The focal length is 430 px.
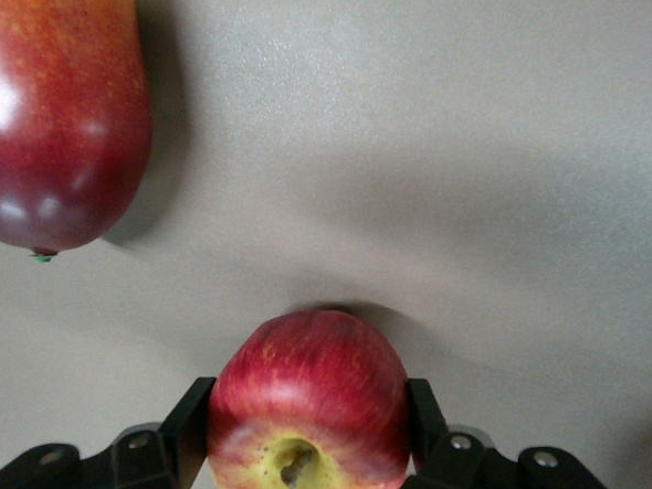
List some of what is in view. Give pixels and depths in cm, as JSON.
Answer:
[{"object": "apple", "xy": [309, 410], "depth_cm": 12.4}]

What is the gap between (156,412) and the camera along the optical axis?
21.1cm

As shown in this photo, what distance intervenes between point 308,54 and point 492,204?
3.43 inches

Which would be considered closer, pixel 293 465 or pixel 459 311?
pixel 293 465

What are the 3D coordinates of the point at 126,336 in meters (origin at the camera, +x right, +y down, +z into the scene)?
(-0.094, 0.043, 0.203)

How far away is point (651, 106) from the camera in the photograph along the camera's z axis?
139 mm

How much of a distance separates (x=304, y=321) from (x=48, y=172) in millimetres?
93

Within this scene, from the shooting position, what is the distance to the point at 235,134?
0.169m

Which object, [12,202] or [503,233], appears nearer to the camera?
[12,202]

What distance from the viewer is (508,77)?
146mm

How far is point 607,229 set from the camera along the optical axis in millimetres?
150

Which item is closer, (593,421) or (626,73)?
(626,73)

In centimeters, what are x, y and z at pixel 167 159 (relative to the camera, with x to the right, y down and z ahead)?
(-6.5, -3.5, 17.7)

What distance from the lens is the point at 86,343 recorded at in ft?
0.684

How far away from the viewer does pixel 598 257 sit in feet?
0.504

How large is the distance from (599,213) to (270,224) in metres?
0.123

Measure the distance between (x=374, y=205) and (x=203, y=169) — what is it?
0.231 ft

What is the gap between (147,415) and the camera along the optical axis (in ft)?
0.699
